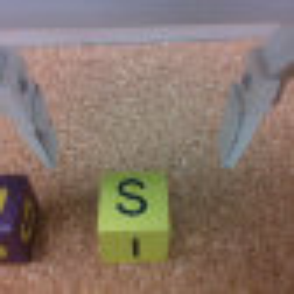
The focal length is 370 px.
Operator: Measuring horizontal pixel position from the image's left edge, is the yellow block at pixel <134, 218> nearer to that edge than the purple block at pixel <15, 218>?
1: yes
2: no
Robot: 2: no
Operator: Would the purple block at pixel <15, 218> have to move leftward in the picture to reach its centre?
1: no
2: yes
Robot: 1: no
